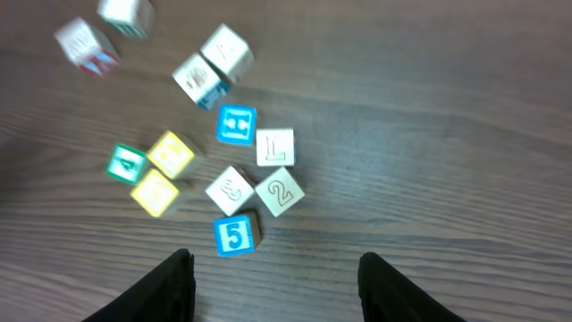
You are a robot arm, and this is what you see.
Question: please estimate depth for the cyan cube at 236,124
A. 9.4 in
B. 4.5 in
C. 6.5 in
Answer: A.

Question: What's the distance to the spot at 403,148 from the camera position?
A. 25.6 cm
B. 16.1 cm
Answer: A.

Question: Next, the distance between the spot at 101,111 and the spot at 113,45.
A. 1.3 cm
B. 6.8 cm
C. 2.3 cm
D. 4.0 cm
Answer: B.

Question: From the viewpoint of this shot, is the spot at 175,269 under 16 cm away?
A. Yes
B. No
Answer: A.

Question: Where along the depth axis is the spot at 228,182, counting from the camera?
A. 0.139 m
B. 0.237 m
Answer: B.

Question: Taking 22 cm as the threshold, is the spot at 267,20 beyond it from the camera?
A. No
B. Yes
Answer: B.

